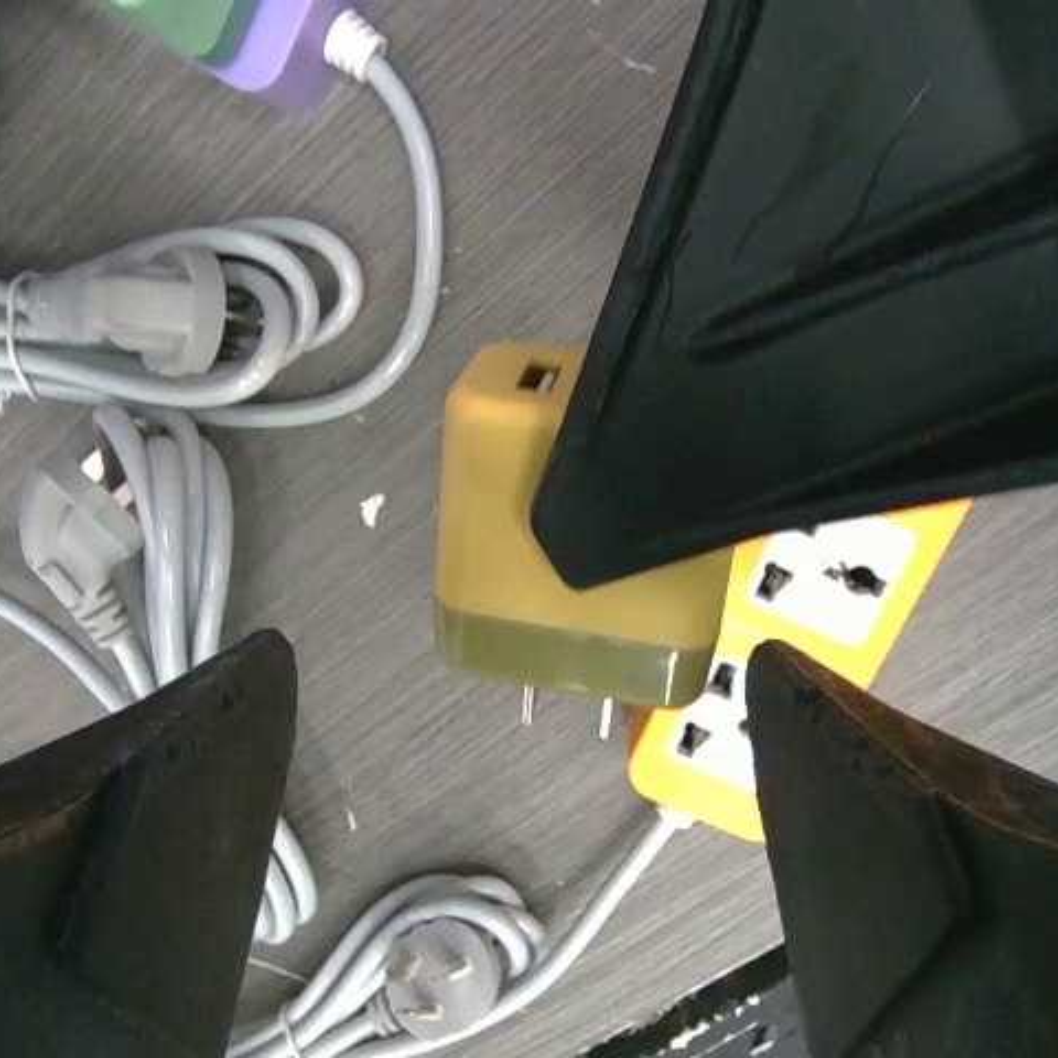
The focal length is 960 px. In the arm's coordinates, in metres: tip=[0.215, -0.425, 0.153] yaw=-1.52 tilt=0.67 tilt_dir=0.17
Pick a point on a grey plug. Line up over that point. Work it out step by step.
Grey plug: pixel (446, 964)
Going straight down, the gripper lands at: (517, 649)
Gap right in the picture: about -0.034 m
Gap up in the picture: about -0.139 m
Picture right, in the arm's axes = (cos(yaw), sin(yaw)) = (cos(-1.52), sin(-1.52)) = (0.051, -0.999)
Picture up, in the arm's axes = (-sin(yaw), cos(yaw)) = (0.999, 0.051)
Move = gap right * picture right + gap up * picture up = -0.034 * (0.051, -0.999) + (-0.139) * (0.999, 0.051) = (-0.141, 0.027) m
Target = tip + move = (0.215, -0.425) + (-0.141, 0.027) = (0.074, -0.398) m
Length of the move = sqrt((-0.141)^2 + 0.027^2) = 0.144 m
Lined up before the move (within 0.02 m)? 0.144 >= 0.02, so no
